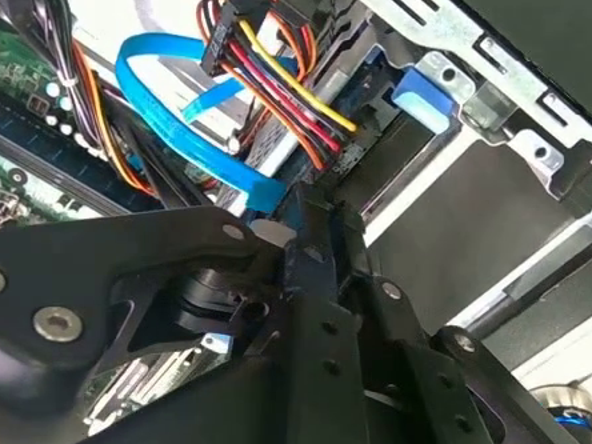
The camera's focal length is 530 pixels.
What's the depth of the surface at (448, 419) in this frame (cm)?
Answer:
That's 8.1 cm.
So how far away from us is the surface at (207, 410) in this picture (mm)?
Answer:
Depth: 71 mm.
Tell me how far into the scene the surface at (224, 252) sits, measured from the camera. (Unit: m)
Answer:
It's 0.106 m away.
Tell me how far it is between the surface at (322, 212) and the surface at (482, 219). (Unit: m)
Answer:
They're about 0.111 m apart.
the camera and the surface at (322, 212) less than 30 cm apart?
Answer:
yes
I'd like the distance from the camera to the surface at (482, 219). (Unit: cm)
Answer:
About 22.3 cm.
